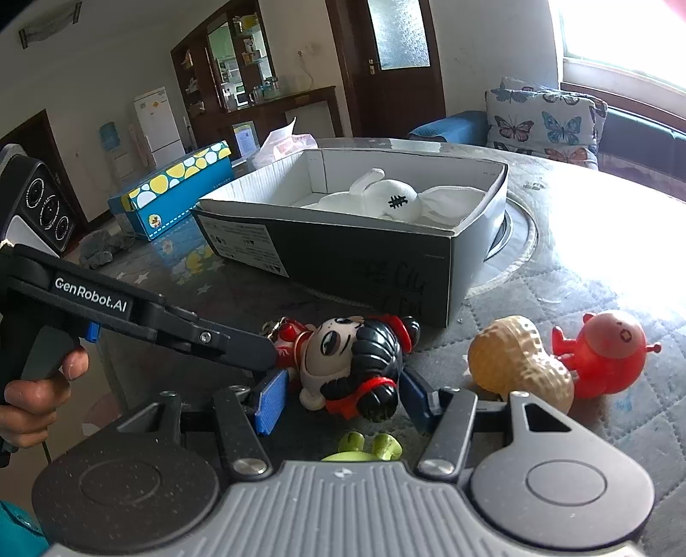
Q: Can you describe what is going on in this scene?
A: A gripper is positioned around a small black-haired figurine on a table in a home. Other small toys, an open box and a blue box sit nearby. A sofa, a wooden door and a white fridge are in the background.
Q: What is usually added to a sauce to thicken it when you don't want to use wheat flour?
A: Cornstarch mixed with water
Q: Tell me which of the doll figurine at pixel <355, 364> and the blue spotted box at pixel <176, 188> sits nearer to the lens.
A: doll figurine
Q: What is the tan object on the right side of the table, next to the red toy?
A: It is a toy shaped like a peanut.
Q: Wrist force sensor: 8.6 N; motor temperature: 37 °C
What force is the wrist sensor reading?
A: The wrist force sensor reads 8.6 N.
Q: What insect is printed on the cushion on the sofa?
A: Butterfly
